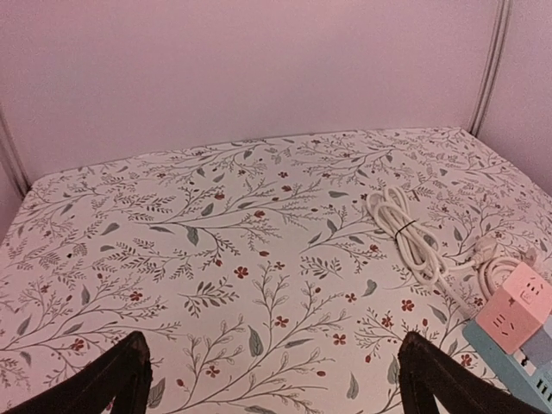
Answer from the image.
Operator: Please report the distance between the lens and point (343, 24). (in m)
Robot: About 0.494m.
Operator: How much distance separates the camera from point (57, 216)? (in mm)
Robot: Around 398mm.
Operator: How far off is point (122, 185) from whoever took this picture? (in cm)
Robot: Around 46.6cm.
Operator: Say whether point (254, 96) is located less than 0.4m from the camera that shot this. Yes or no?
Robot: no
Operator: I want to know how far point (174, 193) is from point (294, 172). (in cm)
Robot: It's about 20.5cm.
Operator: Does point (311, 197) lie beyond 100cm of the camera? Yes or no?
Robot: no
